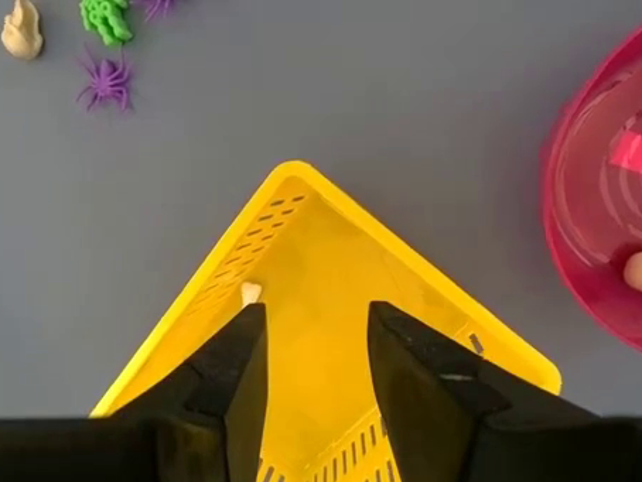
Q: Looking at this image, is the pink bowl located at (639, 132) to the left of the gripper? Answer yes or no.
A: no
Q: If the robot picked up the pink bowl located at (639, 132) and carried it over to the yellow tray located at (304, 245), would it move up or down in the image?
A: down
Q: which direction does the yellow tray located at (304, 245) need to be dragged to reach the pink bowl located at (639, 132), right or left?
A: right
